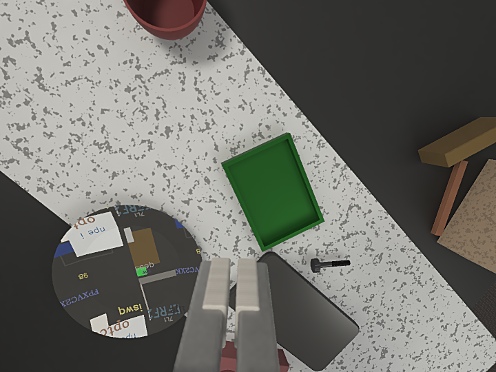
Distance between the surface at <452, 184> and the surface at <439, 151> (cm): 5.9 cm
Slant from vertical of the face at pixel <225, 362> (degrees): 89°
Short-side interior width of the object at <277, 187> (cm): 6.1 cm
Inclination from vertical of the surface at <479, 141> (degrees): 89°
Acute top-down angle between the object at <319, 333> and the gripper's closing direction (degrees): 41°
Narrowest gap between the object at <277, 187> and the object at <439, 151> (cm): 12.3 cm
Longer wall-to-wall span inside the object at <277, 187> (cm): 8.8 cm
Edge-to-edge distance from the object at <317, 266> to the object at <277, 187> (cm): 3.5 cm
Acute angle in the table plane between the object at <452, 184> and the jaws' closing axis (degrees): 79°
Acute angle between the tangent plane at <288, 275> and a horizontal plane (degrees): 0°
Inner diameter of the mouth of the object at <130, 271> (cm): 13.1 cm
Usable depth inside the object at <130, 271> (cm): 0.8 cm
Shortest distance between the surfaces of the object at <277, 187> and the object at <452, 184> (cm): 13.5 cm
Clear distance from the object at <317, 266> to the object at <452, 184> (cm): 10.2 cm
